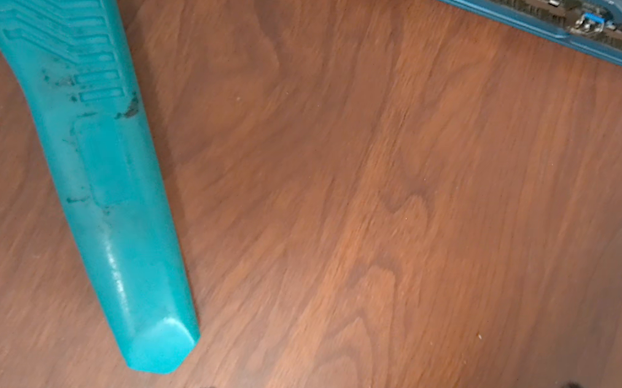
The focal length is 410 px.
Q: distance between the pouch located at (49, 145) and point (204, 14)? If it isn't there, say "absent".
absent
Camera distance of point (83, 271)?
15.4 cm
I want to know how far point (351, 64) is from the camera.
16.8 cm
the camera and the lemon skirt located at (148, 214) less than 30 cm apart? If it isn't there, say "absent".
absent
